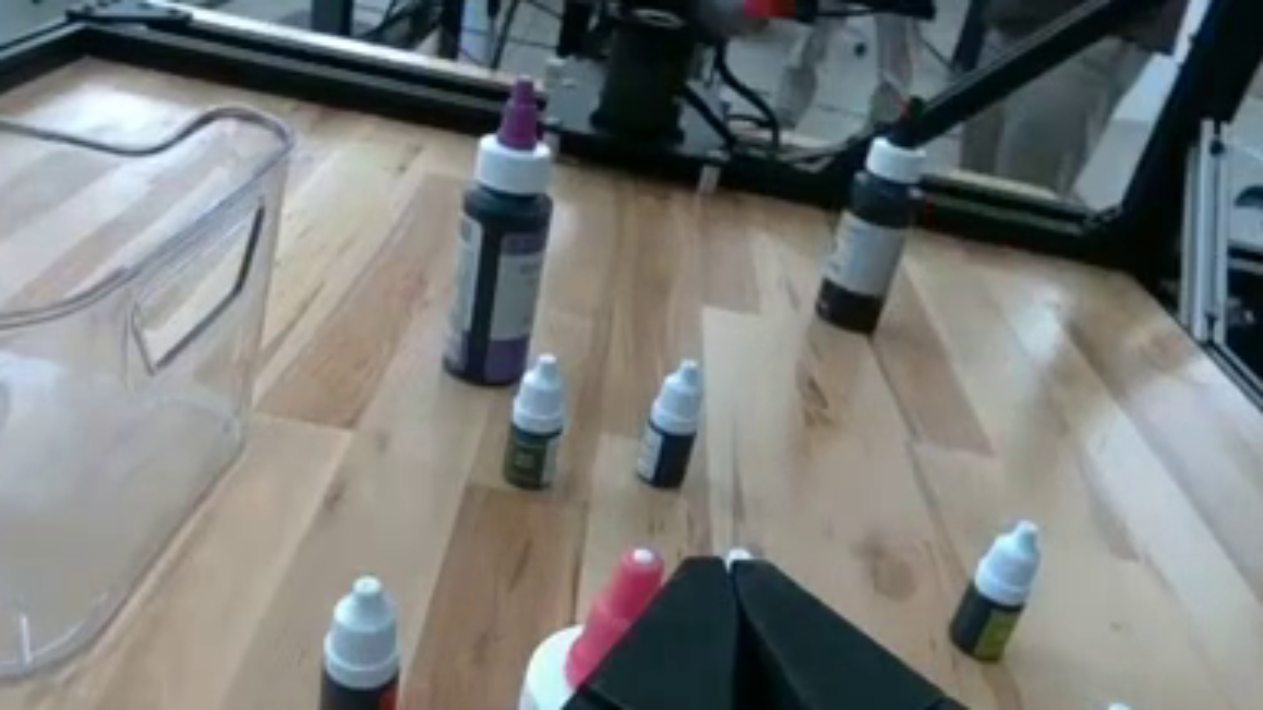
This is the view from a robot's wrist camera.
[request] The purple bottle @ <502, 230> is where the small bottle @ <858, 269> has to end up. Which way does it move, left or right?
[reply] left
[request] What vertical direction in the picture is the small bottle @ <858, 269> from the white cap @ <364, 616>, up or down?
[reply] up
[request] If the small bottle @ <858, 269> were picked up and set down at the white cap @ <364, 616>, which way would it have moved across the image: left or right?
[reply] left
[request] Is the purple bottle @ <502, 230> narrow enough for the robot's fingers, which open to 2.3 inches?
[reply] yes
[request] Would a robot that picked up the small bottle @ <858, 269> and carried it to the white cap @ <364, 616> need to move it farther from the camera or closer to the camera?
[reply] closer
